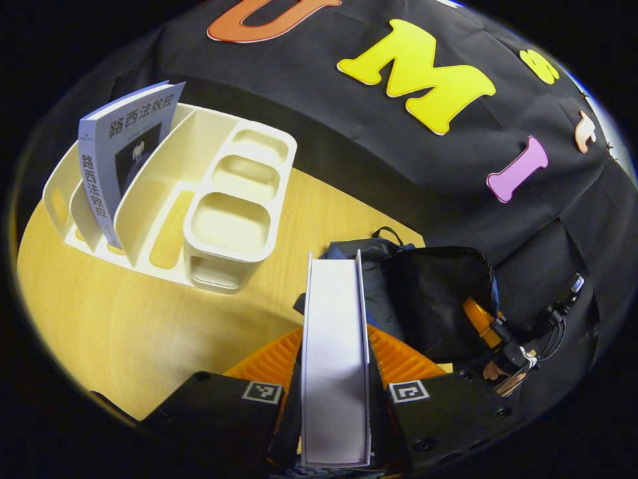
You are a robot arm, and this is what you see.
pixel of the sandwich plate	sandwich plate not found
